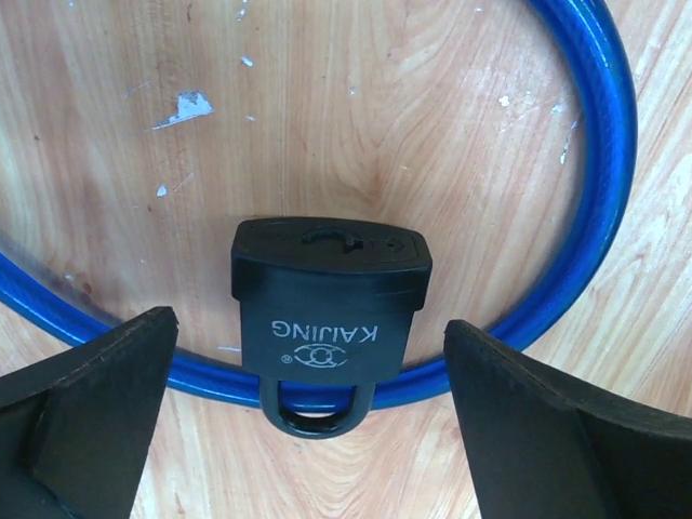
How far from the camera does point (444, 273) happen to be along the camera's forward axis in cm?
16.2

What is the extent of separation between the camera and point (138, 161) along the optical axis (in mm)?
135

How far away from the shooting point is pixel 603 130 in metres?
0.128

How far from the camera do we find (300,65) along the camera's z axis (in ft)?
0.402

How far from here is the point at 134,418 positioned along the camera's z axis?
113mm

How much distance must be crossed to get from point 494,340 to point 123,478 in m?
0.098

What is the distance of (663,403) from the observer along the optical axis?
0.205 metres

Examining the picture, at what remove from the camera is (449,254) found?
0.519 feet

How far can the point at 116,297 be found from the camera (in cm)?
16.2

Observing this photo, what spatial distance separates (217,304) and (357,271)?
64 mm

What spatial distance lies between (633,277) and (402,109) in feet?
0.333

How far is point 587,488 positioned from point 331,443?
15.5 cm

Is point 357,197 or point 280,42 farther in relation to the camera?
point 357,197

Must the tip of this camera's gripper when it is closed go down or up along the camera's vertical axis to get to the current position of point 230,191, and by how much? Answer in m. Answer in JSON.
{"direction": "up", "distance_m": 0.041}

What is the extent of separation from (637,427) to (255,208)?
0.111 metres

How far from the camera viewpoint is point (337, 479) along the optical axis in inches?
9.06

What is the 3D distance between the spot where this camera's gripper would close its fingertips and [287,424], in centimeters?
4.9

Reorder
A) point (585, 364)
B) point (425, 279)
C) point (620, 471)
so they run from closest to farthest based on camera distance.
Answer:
point (620, 471) < point (425, 279) < point (585, 364)

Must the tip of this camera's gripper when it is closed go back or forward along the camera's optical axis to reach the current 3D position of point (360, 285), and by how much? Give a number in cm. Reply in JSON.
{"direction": "back", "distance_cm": 2.1}

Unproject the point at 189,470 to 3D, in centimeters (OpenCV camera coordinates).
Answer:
(-7.7, 10.4, 22.3)

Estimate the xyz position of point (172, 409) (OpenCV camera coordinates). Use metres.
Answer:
(-0.076, 0.065, 0.197)

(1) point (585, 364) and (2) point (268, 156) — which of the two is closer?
(2) point (268, 156)

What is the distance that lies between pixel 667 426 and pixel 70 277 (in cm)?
16.8

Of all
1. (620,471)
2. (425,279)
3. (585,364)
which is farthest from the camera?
(585,364)

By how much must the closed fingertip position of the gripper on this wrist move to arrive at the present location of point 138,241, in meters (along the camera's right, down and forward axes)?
(-0.057, -0.026, 0.001)

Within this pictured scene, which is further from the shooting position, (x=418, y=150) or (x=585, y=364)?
(x=585, y=364)

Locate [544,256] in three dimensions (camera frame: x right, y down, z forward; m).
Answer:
(0.065, -0.001, 0.160)
